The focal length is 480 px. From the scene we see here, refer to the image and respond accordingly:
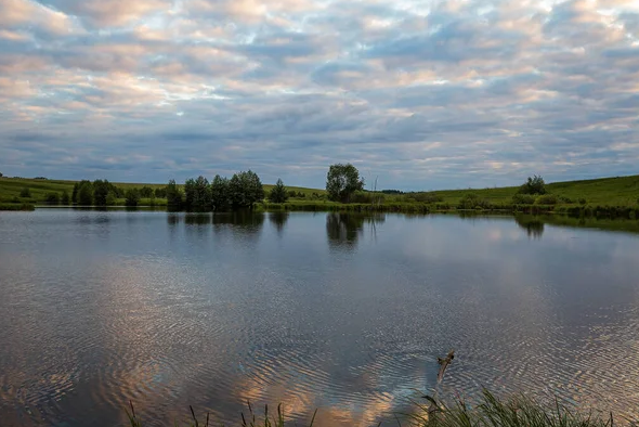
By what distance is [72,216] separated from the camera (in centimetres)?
6487

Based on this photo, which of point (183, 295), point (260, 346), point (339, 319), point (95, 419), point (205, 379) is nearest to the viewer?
point (95, 419)

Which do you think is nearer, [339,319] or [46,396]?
[46,396]

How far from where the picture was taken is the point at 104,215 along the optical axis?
69.8m

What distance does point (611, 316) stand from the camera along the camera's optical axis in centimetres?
1445

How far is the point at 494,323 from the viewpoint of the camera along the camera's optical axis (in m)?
13.6

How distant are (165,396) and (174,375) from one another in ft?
3.02

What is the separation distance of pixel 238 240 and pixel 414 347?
26635mm

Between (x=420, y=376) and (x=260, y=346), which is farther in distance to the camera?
(x=260, y=346)

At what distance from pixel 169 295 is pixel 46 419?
9164 mm

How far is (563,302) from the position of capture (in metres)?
16.4

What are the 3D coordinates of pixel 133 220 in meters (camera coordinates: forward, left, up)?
(57.75, 22.13, -0.85)

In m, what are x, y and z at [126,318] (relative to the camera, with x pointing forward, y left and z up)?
(13.52, 5.40, -2.92)

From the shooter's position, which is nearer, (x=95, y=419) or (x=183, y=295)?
(x=95, y=419)

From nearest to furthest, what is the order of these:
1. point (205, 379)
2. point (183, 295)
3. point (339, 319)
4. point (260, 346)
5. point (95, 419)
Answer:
point (95, 419), point (205, 379), point (260, 346), point (339, 319), point (183, 295)

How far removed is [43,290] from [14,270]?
222 inches

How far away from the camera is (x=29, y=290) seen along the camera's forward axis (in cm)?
1684

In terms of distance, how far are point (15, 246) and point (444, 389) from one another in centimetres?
2951

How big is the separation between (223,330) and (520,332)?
7.76 meters

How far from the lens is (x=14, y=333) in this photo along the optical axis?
11.8 meters

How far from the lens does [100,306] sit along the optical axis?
14.8 meters

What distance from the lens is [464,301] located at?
16430 millimetres

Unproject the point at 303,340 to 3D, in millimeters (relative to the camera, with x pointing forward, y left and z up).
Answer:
(11594, 376, -3047)
